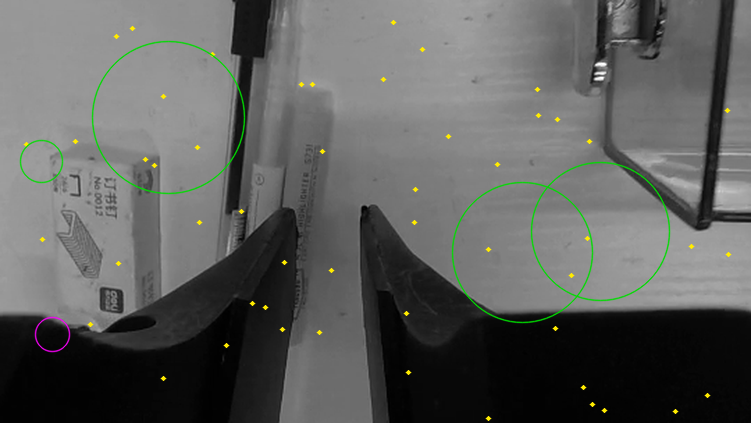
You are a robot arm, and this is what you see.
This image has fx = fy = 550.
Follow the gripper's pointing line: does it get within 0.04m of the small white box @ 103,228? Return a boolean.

False

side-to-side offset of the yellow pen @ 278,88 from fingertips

Left 0.015m

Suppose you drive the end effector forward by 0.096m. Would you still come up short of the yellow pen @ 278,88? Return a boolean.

False

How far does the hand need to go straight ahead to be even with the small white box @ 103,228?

~0.010m

